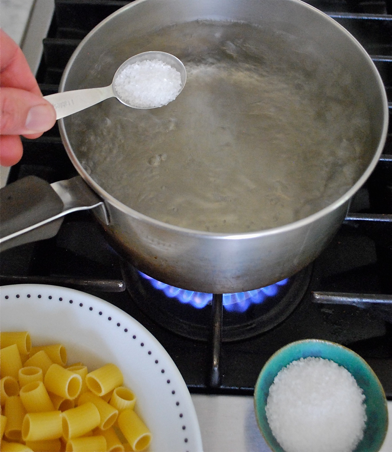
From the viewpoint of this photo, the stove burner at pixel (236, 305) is 51.7 cm away.
